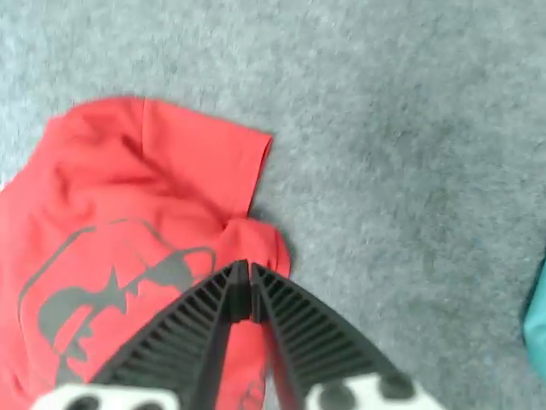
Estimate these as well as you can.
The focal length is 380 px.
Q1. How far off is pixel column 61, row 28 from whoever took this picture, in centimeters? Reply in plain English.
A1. Seen from the camera, pixel column 61, row 28 lies at a depth of 29.4 centimeters.

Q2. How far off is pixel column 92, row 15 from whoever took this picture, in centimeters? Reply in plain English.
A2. Seen from the camera, pixel column 92, row 15 lies at a depth of 29.3 centimeters.

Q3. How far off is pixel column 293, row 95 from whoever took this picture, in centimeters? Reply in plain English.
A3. Seen from the camera, pixel column 293, row 95 lies at a depth of 28.2 centimeters.

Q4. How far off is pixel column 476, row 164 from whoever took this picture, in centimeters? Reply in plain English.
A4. Seen from the camera, pixel column 476, row 164 lies at a depth of 27.5 centimeters.

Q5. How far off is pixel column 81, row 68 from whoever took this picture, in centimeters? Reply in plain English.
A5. Seen from the camera, pixel column 81, row 68 lies at a depth of 29.1 centimeters.

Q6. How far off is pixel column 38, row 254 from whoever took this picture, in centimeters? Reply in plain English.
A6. Seen from the camera, pixel column 38, row 254 lies at a depth of 24.4 centimeters.

